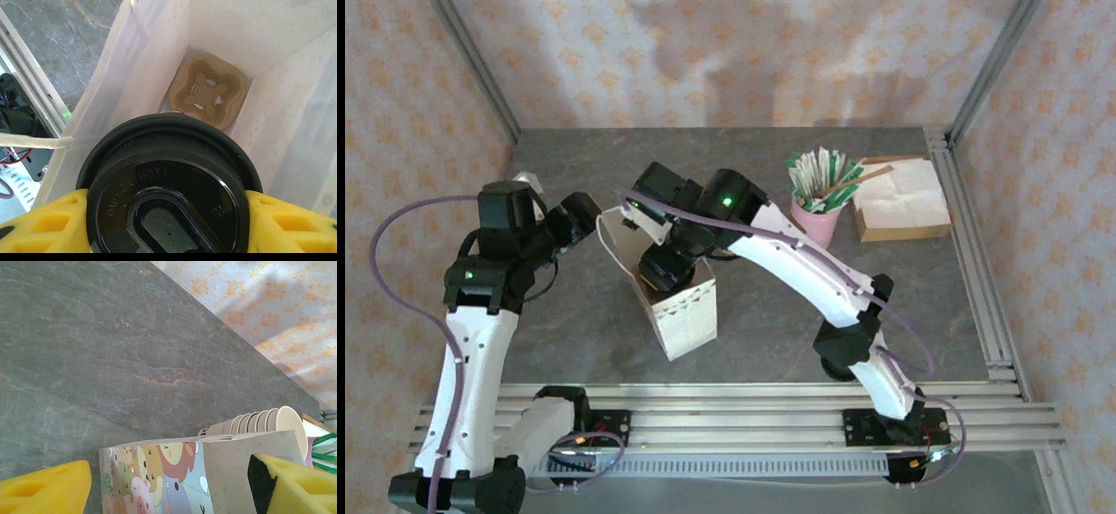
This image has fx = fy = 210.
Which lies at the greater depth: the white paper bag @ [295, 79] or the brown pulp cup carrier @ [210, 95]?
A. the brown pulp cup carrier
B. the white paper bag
A. the brown pulp cup carrier
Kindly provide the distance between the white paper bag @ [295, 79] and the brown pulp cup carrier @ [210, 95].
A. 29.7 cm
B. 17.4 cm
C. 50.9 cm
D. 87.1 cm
B. 17.4 cm
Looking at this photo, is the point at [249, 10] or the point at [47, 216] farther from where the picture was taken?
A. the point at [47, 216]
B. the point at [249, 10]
B. the point at [249, 10]
